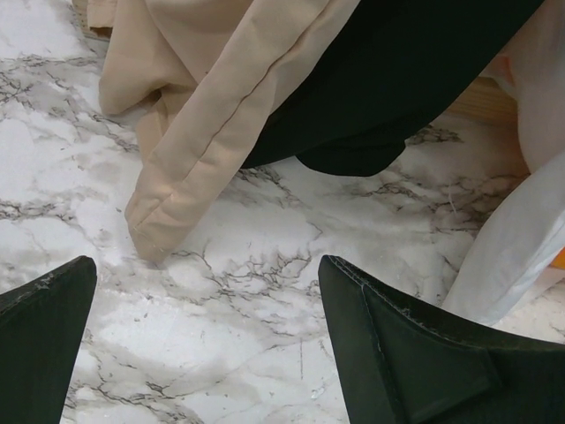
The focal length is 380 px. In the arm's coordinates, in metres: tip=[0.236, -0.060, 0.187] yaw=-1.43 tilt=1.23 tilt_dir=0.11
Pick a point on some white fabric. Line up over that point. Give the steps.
White fabric: pixel (545, 215)
Going straight down, the gripper lands at: (196, 314)
Error right in the image ≈ 0.196 m
Error up in the image ≈ 0.042 m
Image right, in the arm's axes = (cos(yaw), sin(yaw)) = (cos(-1.43), sin(-1.43)) = (0.140, -0.990)
Image up, in the arm's axes = (-sin(yaw), cos(yaw)) = (0.990, 0.140)
Move = error right * image right + error up * image up = 0.196 * (0.140, -0.990) + 0.042 * (0.990, 0.140) = (0.069, -0.188) m
Target = tip + move = (0.236, -0.060) + (0.069, -0.188) = (0.305, -0.248) m
Distance to move = sqrt(0.069^2 + (-0.188)^2) = 0.200 m
Lined up to begin with (within 0.02 m)? 0.200 >= 0.02, so no
